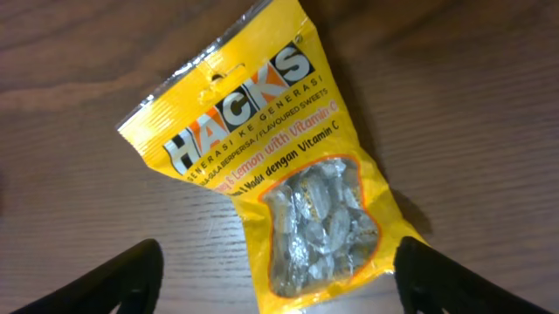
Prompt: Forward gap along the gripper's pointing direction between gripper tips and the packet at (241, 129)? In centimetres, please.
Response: 6.6

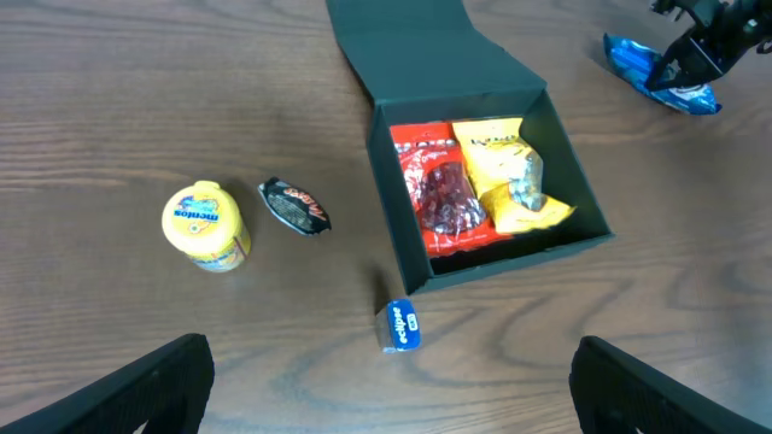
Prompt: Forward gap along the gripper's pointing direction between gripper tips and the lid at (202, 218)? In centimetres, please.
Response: 19.8

